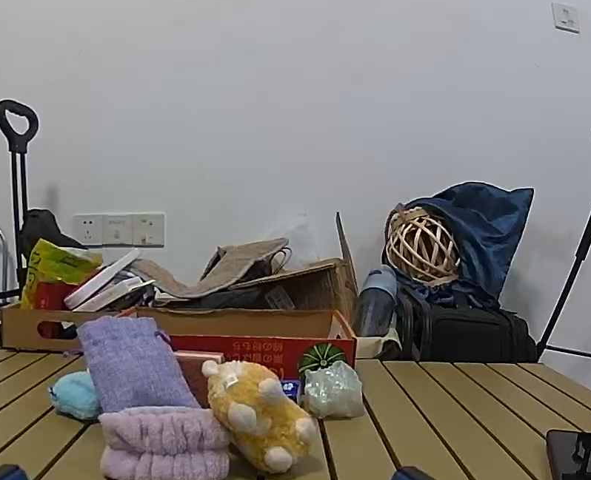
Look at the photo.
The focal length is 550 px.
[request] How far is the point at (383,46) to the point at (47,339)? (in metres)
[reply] 1.138m
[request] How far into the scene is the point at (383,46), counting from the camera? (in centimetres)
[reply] 144.8cm
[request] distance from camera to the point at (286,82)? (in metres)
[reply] 1.447m
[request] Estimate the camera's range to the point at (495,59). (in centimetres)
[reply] 144.8cm
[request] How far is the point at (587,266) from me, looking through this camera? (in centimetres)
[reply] 144.6cm
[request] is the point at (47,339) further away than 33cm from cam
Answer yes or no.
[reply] yes
